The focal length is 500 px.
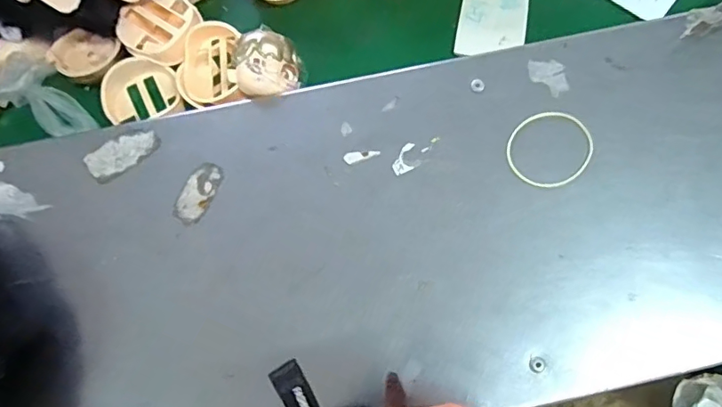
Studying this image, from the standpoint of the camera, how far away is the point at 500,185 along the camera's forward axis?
32.7cm

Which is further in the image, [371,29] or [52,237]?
[371,29]

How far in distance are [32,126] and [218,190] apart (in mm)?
179

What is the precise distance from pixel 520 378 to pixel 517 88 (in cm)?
19.5

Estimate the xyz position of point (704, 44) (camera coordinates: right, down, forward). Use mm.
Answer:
(239, -110, 329)

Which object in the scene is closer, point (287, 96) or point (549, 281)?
point (549, 281)

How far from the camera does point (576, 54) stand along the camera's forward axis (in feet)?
1.135

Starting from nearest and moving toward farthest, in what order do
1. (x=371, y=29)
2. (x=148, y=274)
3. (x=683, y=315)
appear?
(x=683, y=315)
(x=148, y=274)
(x=371, y=29)

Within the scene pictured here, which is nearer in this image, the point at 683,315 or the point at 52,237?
the point at 683,315

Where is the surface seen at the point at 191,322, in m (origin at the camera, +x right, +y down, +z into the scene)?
(-0.104, 0.075, 0.324)

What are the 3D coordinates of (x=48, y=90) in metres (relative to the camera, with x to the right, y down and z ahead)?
(-0.230, -0.083, 0.412)

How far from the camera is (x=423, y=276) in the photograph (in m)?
0.317

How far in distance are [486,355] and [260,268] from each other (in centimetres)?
15.2

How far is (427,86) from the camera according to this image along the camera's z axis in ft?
1.168

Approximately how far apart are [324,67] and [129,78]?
14.8 centimetres

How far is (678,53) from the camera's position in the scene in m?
0.331

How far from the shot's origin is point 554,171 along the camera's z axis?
32.3 cm

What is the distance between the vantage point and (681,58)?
1.084 feet

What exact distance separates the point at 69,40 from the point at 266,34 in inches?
6.29

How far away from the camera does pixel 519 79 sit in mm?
347

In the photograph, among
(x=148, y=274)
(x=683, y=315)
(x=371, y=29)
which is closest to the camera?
(x=683, y=315)

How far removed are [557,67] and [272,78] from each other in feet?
0.653

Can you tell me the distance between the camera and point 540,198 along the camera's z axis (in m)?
0.321
